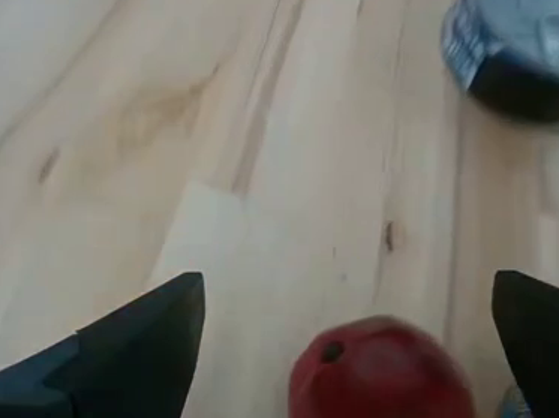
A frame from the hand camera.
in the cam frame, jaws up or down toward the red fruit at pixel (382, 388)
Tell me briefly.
Direction: down.
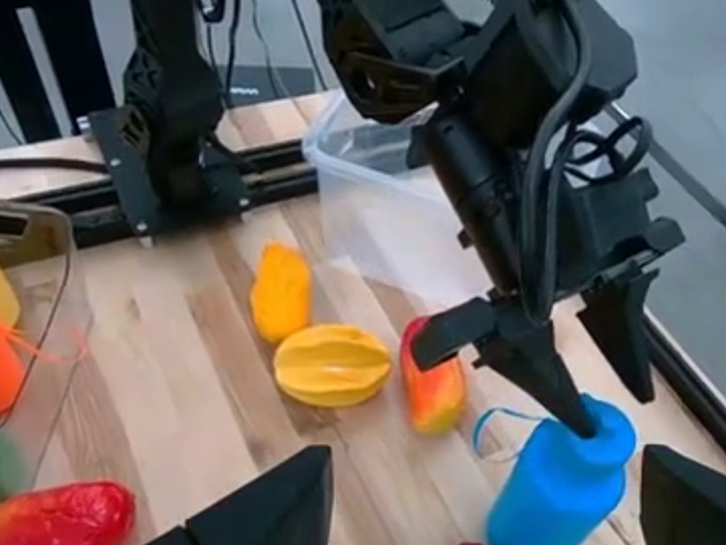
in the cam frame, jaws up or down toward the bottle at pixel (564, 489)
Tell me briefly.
Direction: down.
